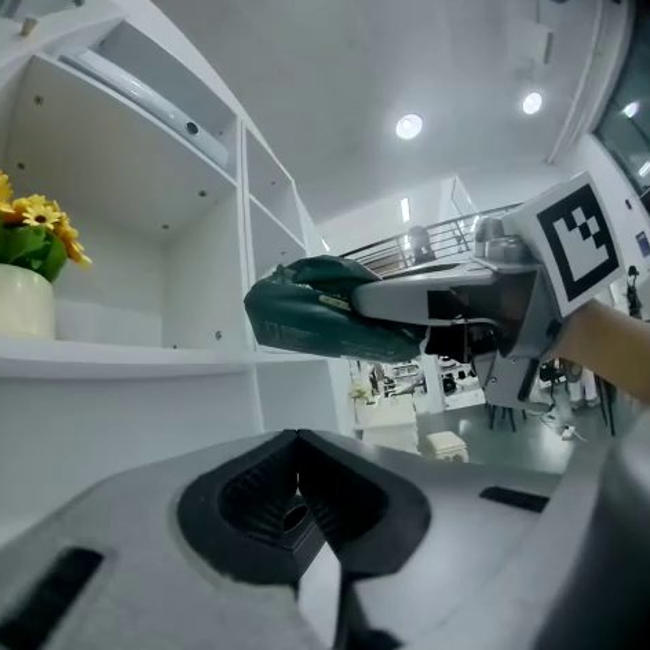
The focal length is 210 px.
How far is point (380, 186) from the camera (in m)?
3.732
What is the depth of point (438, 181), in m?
3.432
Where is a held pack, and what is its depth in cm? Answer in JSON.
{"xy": [322, 324], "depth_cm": 16.7}
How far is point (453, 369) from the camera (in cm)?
401.1
